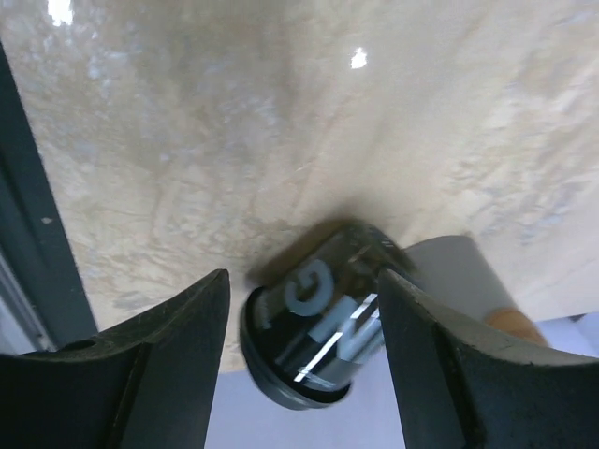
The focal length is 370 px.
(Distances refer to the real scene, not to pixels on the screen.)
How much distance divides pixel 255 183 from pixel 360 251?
2.66 inches

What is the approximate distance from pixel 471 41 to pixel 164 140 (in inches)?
5.61

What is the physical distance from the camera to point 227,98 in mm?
153

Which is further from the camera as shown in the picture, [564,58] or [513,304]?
[513,304]

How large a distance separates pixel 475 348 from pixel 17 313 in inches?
10.44

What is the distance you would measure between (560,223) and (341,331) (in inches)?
9.51

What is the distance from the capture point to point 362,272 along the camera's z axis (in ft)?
0.642

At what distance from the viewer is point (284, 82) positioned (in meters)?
0.155

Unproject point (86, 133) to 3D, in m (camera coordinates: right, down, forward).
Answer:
(-0.090, -0.040, 0.149)

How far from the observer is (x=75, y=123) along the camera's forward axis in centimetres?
14.5

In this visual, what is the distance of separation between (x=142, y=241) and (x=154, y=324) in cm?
13.2

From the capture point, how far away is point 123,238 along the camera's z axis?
0.653 feet

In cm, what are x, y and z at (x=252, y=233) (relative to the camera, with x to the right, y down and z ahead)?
(-3.3, 0.2, 22.3)

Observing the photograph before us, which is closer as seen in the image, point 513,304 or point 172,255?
point 172,255

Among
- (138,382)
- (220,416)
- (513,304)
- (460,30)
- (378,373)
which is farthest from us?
(378,373)

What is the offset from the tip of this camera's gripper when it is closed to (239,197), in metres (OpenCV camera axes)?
(-0.035, -0.035, 0.048)

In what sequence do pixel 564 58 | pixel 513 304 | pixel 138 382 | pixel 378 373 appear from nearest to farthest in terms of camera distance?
pixel 138 382
pixel 564 58
pixel 513 304
pixel 378 373

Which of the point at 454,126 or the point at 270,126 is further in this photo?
the point at 454,126

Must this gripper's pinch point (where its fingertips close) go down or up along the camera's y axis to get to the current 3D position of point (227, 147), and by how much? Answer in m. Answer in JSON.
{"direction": "up", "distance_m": 0.057}

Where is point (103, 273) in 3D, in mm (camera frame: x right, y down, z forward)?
(-121, 26, 217)

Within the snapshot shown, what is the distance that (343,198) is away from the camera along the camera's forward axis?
0.220m

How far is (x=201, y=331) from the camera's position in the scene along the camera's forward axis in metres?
0.106

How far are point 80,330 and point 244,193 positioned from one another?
0.176m

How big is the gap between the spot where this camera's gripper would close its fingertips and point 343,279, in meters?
0.053

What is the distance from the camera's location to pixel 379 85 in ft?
0.549

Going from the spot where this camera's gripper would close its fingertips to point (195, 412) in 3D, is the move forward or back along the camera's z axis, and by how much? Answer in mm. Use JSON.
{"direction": "back", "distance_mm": 48}

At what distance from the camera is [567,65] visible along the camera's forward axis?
0.186 metres
